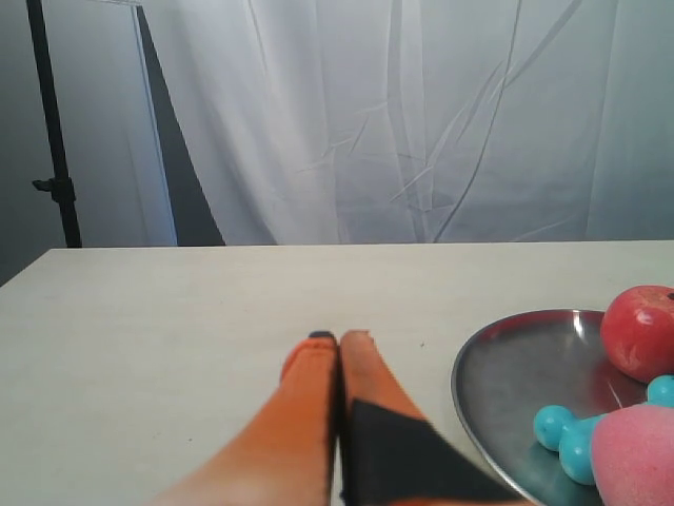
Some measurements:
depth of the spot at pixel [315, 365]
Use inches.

3.8 in

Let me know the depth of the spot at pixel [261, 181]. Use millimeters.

909 mm

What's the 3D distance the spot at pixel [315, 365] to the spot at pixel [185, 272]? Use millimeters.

648 mm

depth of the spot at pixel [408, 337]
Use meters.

0.542 m

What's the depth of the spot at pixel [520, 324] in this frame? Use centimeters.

51.4 cm

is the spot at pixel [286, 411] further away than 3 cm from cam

yep

